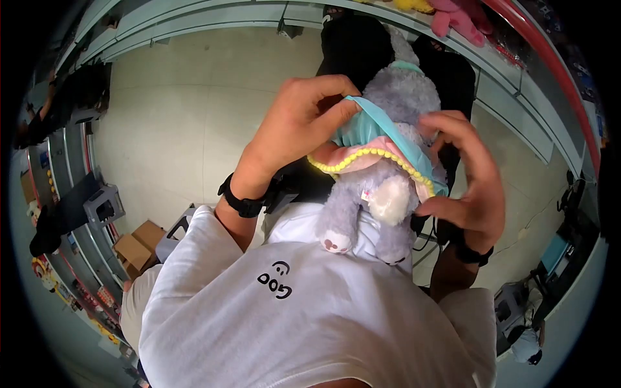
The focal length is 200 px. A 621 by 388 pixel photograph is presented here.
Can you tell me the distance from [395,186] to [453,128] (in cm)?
9.8

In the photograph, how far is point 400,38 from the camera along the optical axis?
0.245 m

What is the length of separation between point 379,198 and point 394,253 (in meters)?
0.124

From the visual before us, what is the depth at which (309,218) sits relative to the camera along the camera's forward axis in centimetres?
33.2

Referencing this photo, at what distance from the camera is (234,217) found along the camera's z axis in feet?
0.900

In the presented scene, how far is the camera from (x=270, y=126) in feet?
0.596

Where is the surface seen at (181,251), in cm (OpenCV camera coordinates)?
(-15.7, 7.1, 19.7)

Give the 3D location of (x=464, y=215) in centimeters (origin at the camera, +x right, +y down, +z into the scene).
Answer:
(14.2, 2.0, 14.3)

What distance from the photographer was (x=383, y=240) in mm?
297

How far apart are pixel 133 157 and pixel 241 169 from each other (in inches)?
59.87

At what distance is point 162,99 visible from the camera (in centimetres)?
86.7

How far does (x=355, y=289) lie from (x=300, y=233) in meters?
0.142

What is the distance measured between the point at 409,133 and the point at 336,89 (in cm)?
13.0

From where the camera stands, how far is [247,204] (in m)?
0.245

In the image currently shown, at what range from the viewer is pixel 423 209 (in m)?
0.153

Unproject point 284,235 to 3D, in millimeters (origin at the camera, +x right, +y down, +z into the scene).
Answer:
(-48, 76, 353)

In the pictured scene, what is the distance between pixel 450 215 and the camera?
5.76 inches

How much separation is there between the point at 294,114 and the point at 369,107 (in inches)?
2.86
